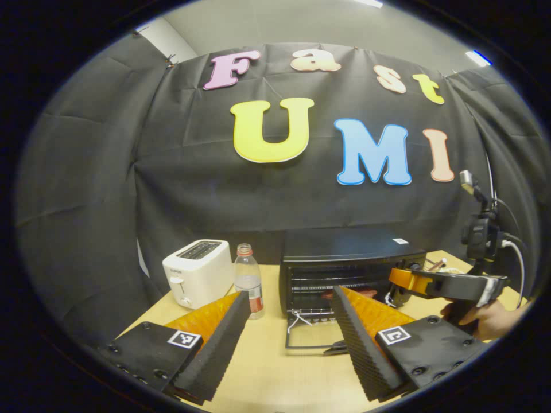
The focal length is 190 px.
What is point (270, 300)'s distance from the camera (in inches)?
19.25

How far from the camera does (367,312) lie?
85mm

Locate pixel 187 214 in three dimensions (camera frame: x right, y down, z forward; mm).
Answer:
(-383, 36, 731)

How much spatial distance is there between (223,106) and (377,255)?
2.790 ft

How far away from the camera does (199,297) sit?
386mm

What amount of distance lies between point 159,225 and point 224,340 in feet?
2.653

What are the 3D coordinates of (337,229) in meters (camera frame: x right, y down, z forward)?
(0.203, 0.087, 0.574)

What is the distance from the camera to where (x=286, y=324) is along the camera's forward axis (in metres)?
0.372

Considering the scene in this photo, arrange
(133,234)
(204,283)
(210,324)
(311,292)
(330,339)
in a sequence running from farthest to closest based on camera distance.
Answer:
(133,234)
(311,292)
(204,283)
(330,339)
(210,324)

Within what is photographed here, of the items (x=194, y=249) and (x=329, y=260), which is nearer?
(x=329, y=260)

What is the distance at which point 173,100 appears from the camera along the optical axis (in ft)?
2.235

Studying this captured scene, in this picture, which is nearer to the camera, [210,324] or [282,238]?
[210,324]

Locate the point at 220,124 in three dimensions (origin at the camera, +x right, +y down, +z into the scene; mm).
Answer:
(-238, -397, 689)

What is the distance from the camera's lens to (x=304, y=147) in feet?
2.217

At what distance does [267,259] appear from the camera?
748mm

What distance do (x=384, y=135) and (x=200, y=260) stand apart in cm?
88.2

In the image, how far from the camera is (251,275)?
1.226 ft

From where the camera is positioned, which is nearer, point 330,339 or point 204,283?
point 330,339

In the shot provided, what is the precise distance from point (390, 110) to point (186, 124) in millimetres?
959

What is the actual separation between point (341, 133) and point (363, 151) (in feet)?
0.413

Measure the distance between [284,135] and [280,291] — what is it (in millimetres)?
631

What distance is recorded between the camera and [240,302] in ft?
0.385

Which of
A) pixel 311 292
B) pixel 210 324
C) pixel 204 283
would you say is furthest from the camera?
pixel 311 292
